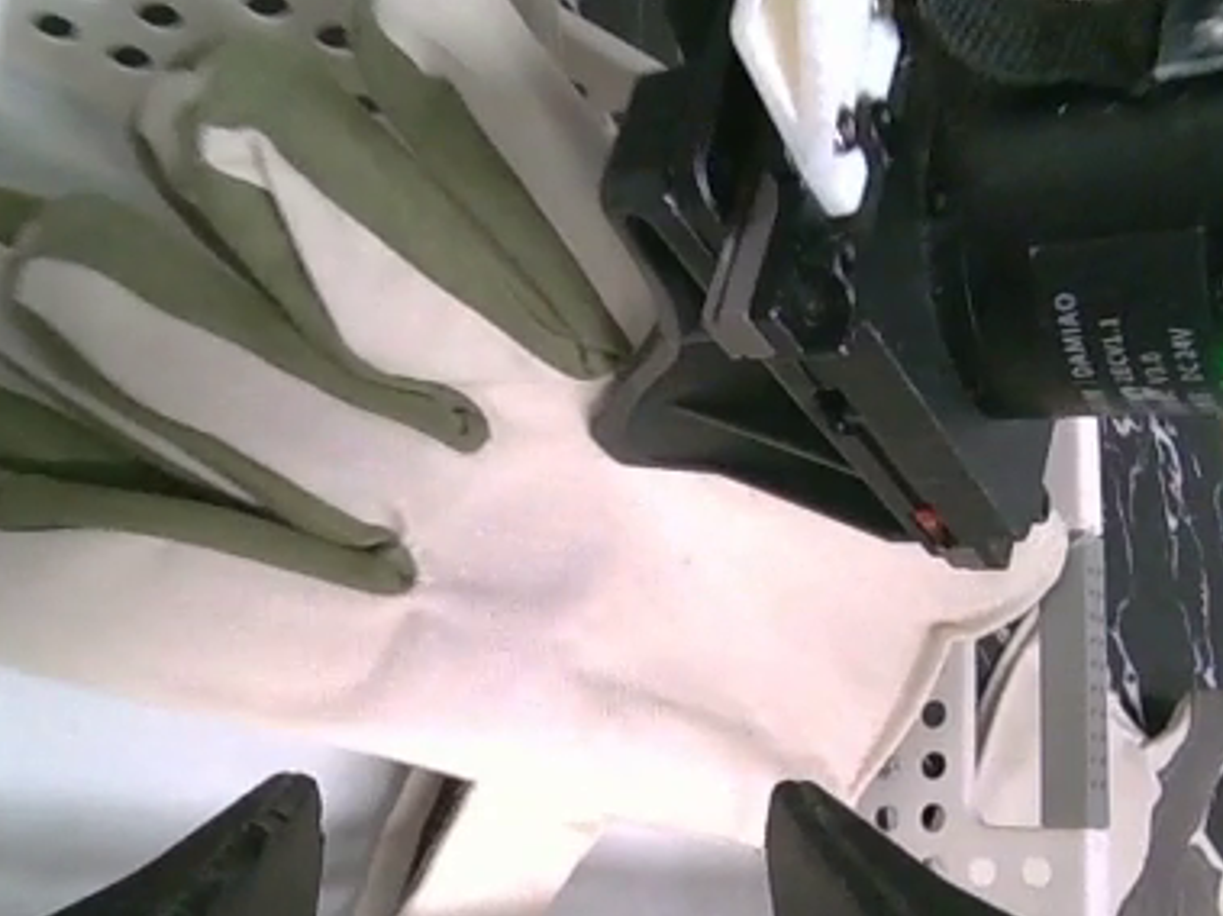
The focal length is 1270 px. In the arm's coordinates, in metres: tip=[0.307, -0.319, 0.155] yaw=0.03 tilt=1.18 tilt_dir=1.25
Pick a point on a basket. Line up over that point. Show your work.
Basket: pixel (27, 791)
Where the gripper would land: (130, 835)
Gap right in the picture: about -0.020 m
Gap up in the picture: about 0.009 m
Picture right, in the arm's axes = (cos(yaw), sin(yaw)) = (cos(0.03), sin(0.03)) = (1.000, 0.030)
Picture up, in the arm's axes = (-sin(yaw), cos(yaw)) = (-0.030, 1.000)
Move = gap right * picture right + gap up * picture up = -0.020 * (1.000, 0.030) + 0.009 * (-0.030, 1.000) = (-0.020, 0.008) m
New position = tip + move = (0.307, -0.319) + (-0.020, 0.008) = (0.287, -0.311) m
Distance to move = sqrt((-0.020)^2 + 0.008^2) = 0.022 m
Lined up already (within 0.02 m)? 0.022 >= 0.02, so no
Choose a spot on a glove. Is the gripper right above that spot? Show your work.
Glove: pixel (269, 462)
Where the gripper would land: (130, 835)
Gap right in the picture: about 0.007 m
Gap up in the picture: about 0.068 m
Picture right, in the arm's axes = (cos(yaw), sin(yaw)) = (cos(0.03), sin(0.03)) = (1.000, 0.030)
Picture up, in the arm's axes = (-sin(yaw), cos(yaw)) = (-0.030, 1.000)
Move = gap right * picture right + gap up * picture up = 0.007 * (1.000, 0.030) + 0.068 * (-0.030, 1.000) = (0.005, 0.068) m
New position = tip + move = (0.307, -0.319) + (0.005, 0.068) = (0.312, -0.251) m
Distance to move = sqrt(0.005^2 + 0.068^2) = 0.068 m
Lined up (within 0.02 m)? 0.068 >= 0.02, so no
